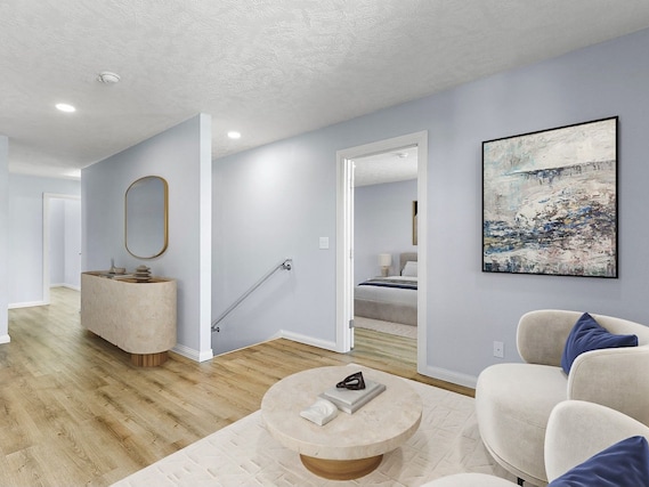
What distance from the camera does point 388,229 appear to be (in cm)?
729

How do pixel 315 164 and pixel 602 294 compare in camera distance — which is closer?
pixel 602 294

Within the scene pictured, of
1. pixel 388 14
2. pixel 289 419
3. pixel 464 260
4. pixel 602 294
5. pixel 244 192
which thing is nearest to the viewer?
pixel 289 419

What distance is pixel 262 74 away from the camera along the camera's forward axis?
104 inches

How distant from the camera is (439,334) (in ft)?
9.98

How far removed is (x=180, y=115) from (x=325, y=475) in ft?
10.8

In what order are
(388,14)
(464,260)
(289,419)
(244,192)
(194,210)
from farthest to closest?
1. (244,192)
2. (194,210)
3. (464,260)
4. (388,14)
5. (289,419)

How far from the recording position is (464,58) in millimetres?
2476

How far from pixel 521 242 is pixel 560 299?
0.45 metres

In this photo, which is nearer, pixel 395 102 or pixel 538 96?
pixel 538 96

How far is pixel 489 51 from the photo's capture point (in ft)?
7.88

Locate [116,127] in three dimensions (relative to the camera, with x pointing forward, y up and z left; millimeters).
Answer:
(3745, 1259, 2250)

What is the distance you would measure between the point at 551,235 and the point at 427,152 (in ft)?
3.81

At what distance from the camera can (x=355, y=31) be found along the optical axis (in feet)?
6.98

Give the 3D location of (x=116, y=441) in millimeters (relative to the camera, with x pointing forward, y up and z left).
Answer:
(2037, -1168, 1224)

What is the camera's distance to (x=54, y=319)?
5182 millimetres

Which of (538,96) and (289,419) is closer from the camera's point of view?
(289,419)

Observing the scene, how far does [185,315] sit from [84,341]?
60.4 inches

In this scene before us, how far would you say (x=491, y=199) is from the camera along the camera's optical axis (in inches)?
107

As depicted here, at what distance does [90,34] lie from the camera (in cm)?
208

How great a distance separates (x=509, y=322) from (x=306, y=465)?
5.93ft

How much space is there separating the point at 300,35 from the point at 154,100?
1634 millimetres

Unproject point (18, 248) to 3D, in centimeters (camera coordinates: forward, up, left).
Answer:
(627, -8, 561)
